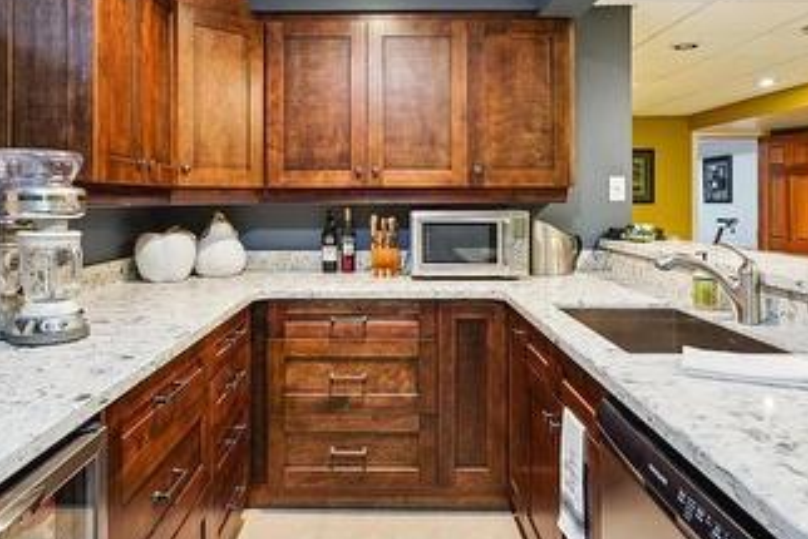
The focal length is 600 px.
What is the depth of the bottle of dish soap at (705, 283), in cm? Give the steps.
Endpoints: (698, 252), (709, 310)
Physical size: about 20.0 cm
Apparent size = sqrt((709 - 698)^2 + (310 - 252)^2) = 59 px
Depth = focal length * physical size / apparent size = 600 * 20.0 / 59 = 203.4 cm
